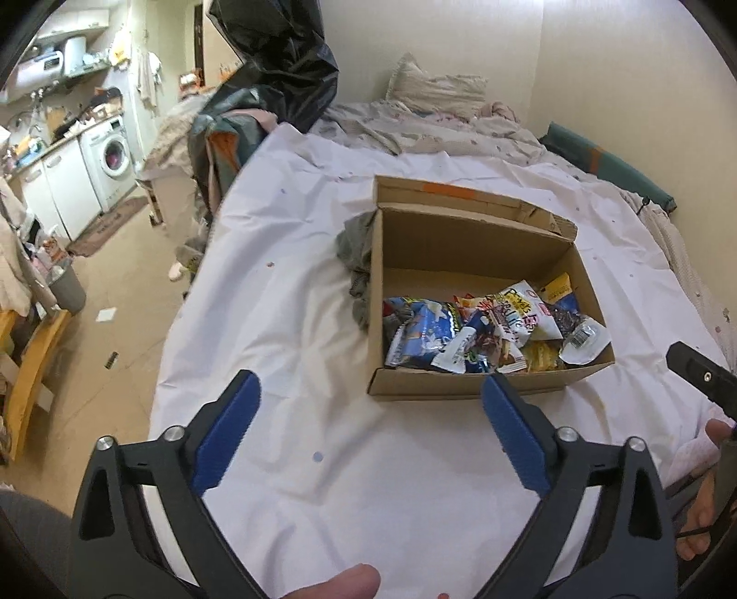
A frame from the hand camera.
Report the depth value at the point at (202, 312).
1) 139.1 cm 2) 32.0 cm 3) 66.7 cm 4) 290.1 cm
2
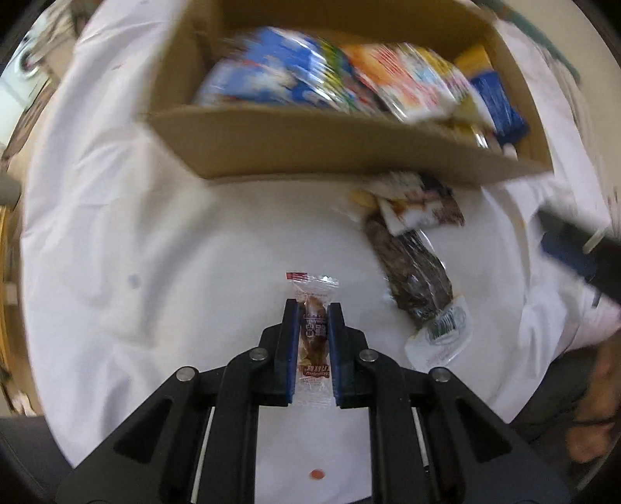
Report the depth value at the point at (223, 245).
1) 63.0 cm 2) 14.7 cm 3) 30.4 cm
2
